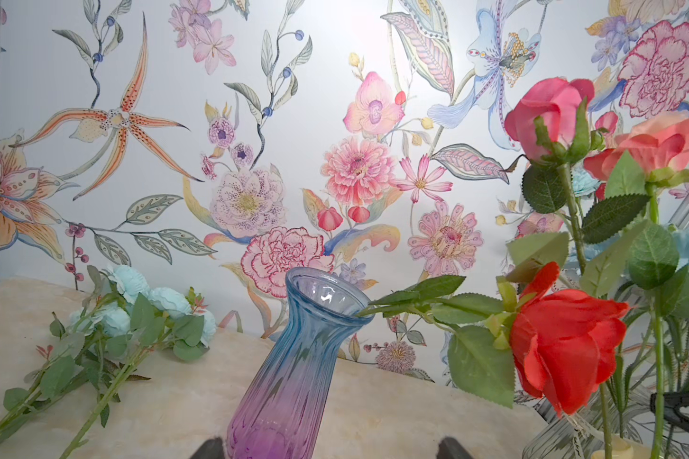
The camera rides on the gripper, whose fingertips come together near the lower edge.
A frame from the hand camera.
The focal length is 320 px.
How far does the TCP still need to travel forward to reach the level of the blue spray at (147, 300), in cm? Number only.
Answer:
30.4
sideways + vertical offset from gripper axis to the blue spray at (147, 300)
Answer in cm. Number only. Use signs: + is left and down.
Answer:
[+24.6, +12.9]
